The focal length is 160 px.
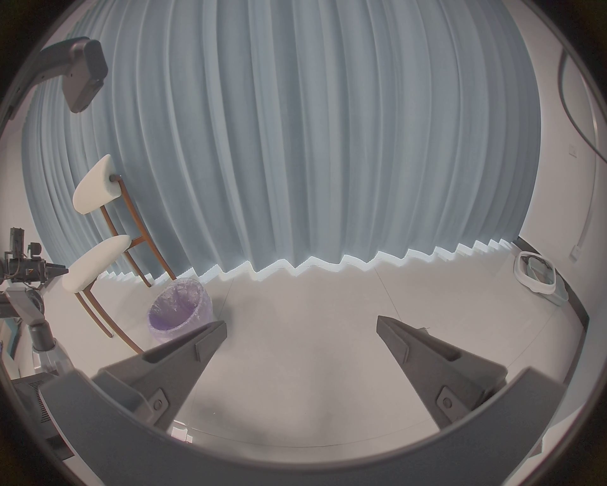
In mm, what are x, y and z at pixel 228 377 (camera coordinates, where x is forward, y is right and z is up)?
(440, -259, -470)

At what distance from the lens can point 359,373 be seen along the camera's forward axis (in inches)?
17.31

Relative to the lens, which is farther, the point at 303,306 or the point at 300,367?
the point at 303,306

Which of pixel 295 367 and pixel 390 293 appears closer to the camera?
pixel 295 367

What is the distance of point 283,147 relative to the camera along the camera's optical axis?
54.7 centimetres

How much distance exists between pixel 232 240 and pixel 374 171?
0.769m

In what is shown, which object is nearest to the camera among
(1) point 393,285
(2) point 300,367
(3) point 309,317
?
(2) point 300,367

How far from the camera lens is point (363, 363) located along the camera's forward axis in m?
0.465

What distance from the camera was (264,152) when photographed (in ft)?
2.043

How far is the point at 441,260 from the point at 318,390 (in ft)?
3.307

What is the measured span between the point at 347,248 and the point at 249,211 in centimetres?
54.2

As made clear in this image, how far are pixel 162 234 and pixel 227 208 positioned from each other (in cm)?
44.8

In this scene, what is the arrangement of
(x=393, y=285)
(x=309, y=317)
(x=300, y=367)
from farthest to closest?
(x=393, y=285) → (x=309, y=317) → (x=300, y=367)

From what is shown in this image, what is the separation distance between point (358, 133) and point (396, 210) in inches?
16.60

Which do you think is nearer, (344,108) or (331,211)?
(344,108)

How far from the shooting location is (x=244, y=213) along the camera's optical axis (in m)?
0.678

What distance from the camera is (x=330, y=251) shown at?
862 millimetres

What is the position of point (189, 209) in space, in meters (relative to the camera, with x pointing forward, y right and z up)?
(0.727, -0.580, 0.174)

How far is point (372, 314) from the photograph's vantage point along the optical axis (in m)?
0.629

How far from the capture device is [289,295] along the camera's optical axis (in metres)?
0.765

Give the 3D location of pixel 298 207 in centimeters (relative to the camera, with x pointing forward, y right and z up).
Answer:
(72.3, -1.8, 16.1)

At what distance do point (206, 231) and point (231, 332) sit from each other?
0.475m

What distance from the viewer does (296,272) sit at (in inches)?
35.71
